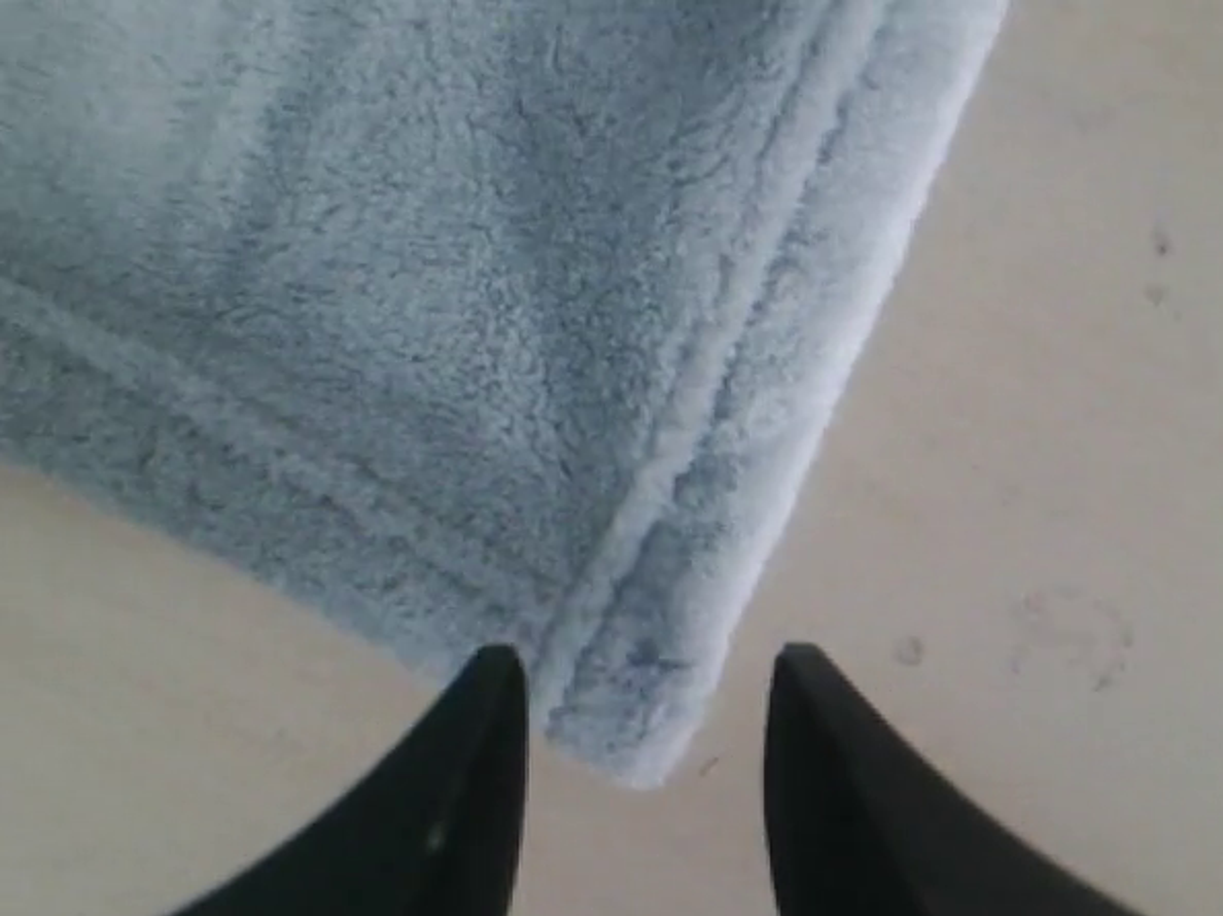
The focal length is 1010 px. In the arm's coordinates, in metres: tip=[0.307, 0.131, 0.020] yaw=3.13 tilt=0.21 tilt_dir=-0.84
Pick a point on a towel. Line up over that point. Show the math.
Towel: pixel (456, 313)
Going straight down, the gripper lands at: (669, 654)
Gap right in the picture ≈ -0.031 m
Gap up in the picture ≈ 0.046 m
Picture right, in the arm's axes = (cos(yaw), sin(yaw)) = (cos(3.13), sin(3.13)) = (-1.000, 0.012)
Picture up, in the arm's axes = (-sin(yaw), cos(yaw)) = (-0.012, -1.000)
Move = gap right × picture right + gap up × picture up = -0.031 × (-1.000, 0.012) + 0.046 × (-0.012, -1.000) = (0.030, -0.046) m
Target = tip + move = (0.307, 0.131) + (0.030, -0.046) = (0.337, 0.085) m
Distance to move = √(0.030² + (-0.046)²) = 0.055 m
Already lined up (within 0.02 m)? 0.055 ≥ 0.02, so no
